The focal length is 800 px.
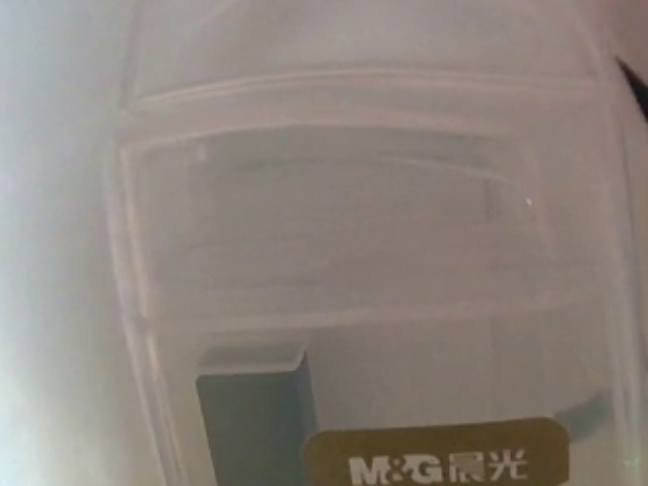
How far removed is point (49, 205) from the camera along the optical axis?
83mm

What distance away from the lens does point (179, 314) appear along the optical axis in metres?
0.072

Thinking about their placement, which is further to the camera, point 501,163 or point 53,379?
point 53,379

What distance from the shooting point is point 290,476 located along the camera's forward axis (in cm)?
7.0

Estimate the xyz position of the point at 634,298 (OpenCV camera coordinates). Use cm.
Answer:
(3.1, 0.5, 7.6)

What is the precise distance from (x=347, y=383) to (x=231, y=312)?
1.2cm

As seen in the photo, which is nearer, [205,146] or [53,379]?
[205,146]

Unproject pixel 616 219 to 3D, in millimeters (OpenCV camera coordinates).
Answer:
(27, -2, 73)

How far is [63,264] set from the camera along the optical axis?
0.085 metres

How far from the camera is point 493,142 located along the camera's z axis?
0.220ft

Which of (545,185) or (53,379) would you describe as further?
(53,379)

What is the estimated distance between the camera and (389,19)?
0.069m

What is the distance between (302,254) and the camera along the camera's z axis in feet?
0.227

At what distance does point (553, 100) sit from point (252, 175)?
0.088ft

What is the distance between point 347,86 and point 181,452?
0.036 metres

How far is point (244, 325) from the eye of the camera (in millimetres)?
70

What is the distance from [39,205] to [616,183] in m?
0.056

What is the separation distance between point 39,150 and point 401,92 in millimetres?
37

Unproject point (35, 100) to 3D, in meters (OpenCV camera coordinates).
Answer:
(-0.027, -0.013, 0.079)

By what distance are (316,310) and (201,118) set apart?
0.064ft

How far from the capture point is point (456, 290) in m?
0.067
